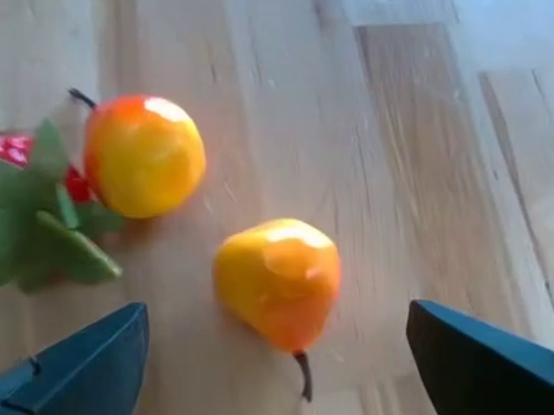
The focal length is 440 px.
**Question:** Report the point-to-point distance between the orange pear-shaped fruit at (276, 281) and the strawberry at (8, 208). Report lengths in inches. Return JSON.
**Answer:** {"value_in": 2.4}

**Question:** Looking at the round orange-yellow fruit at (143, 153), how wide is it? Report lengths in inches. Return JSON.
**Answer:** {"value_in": 1.2}

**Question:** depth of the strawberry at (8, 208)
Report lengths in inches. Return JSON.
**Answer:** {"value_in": 3.8}

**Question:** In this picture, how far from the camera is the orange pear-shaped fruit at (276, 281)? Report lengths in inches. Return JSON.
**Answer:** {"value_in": 3.9}

